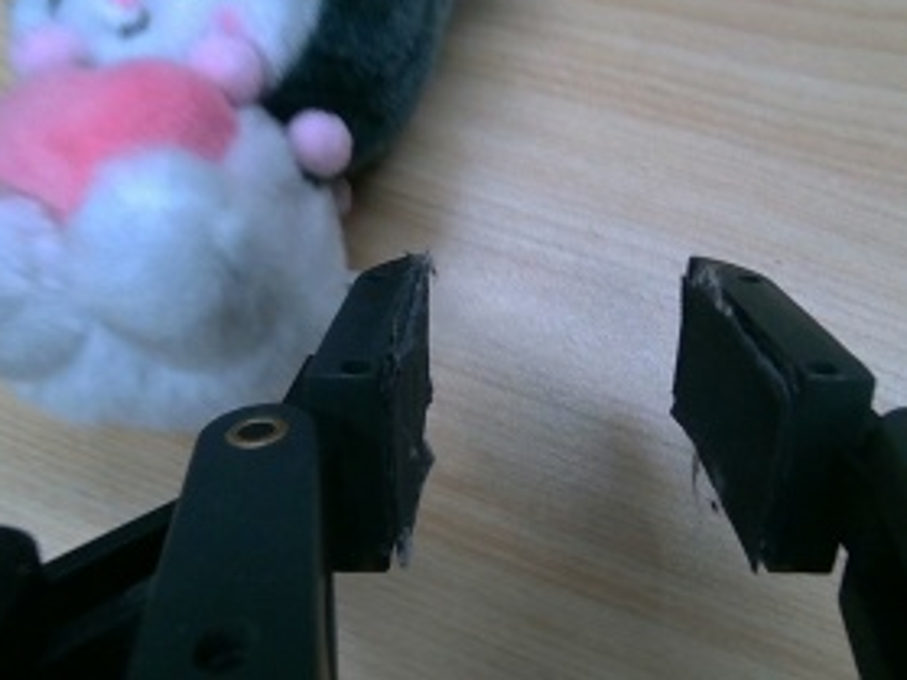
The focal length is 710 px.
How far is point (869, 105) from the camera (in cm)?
15.1
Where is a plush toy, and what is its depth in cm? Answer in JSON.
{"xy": [121, 274], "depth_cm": 7.8}
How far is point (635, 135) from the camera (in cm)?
14.8
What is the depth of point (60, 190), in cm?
8.4
